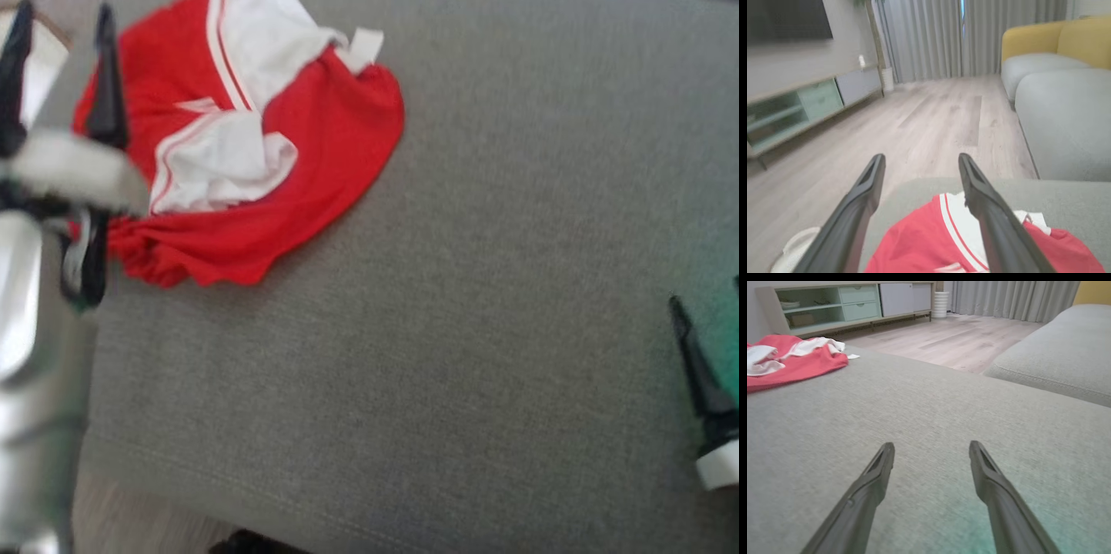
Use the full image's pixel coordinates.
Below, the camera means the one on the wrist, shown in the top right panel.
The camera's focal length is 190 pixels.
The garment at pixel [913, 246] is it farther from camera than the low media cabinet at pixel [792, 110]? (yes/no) no
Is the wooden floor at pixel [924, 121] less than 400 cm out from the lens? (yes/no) yes
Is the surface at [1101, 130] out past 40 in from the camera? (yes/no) no
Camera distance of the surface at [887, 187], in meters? 0.969 m or so.
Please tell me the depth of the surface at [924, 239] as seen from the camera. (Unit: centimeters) The camera is 25.0 cm from the surface at [924, 239].
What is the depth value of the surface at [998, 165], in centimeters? It's about 101.5 cm away.
